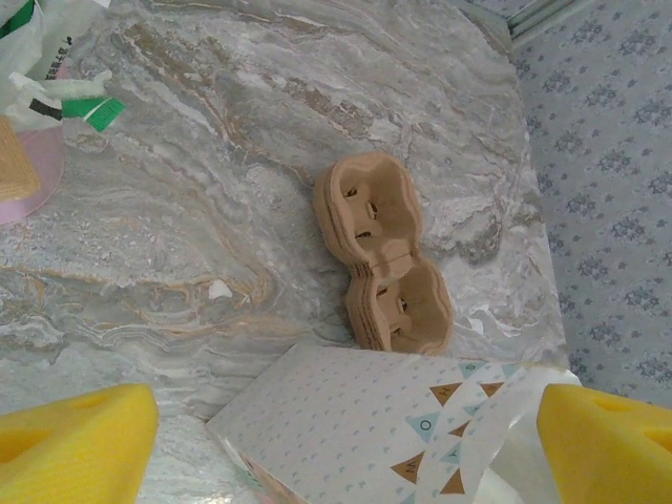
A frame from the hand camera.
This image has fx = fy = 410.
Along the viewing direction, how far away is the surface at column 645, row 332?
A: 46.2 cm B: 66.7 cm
B
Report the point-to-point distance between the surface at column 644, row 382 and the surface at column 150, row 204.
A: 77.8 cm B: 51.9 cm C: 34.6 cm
A
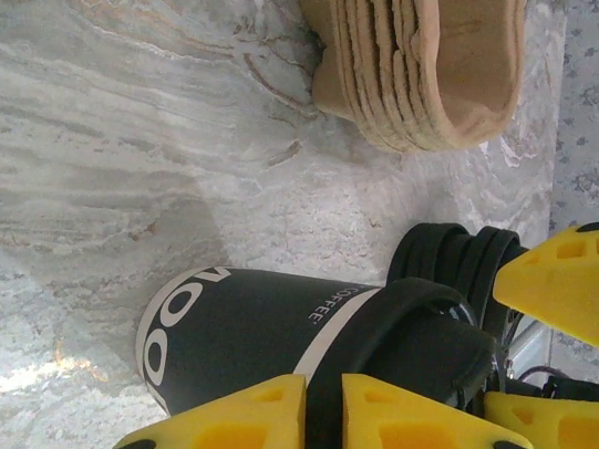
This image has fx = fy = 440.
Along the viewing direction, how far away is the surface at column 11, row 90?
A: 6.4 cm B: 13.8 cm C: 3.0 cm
B
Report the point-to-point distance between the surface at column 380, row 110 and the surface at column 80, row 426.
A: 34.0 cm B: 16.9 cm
B
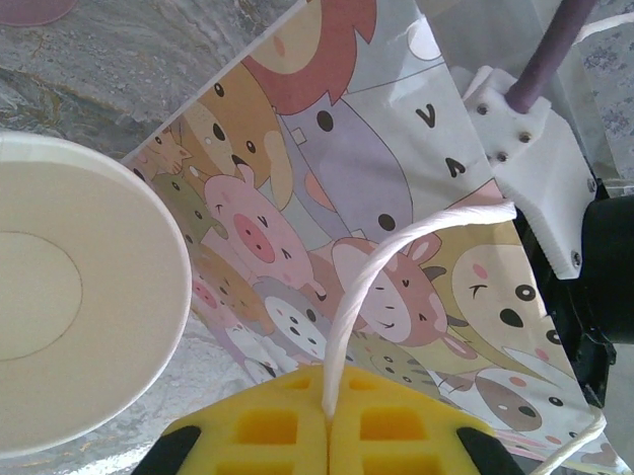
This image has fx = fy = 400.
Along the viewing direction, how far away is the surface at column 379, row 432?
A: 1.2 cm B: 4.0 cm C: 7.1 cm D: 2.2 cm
C
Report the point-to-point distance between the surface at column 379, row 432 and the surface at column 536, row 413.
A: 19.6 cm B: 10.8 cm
B
